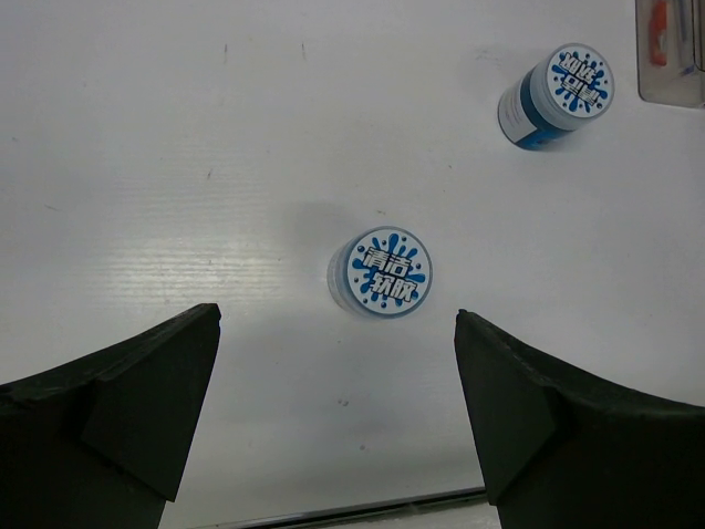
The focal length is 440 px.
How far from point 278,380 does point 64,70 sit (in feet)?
0.950

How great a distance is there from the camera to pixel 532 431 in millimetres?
84

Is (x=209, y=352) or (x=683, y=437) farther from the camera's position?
(x=209, y=352)

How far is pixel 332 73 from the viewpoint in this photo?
0.372 m

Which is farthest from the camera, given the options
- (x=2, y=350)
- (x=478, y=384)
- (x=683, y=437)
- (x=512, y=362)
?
(x=2, y=350)

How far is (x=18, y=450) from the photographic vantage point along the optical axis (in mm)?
61

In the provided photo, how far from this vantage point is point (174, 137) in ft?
1.121

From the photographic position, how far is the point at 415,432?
0.360 meters

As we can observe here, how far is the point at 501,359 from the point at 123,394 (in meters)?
0.083

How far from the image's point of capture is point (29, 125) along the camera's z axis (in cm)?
32.2

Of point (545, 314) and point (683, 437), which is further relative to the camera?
point (545, 314)

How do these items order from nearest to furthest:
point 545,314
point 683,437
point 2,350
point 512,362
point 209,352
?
point 683,437, point 512,362, point 209,352, point 2,350, point 545,314

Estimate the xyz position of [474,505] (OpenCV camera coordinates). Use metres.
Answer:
(0.103, 0.203, 0.362)

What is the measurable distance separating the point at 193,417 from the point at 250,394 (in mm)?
220

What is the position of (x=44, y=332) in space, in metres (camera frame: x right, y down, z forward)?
(-0.224, 0.050, 0.312)

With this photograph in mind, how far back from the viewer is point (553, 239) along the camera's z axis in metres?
0.401

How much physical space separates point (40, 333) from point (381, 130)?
1.012ft

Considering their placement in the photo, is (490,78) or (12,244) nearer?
(12,244)

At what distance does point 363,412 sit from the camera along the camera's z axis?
0.353m

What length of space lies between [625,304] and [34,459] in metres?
0.465

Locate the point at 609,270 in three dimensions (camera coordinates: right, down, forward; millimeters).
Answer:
(244, 6, 411)

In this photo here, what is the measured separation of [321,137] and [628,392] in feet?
1.063

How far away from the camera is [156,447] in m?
0.103
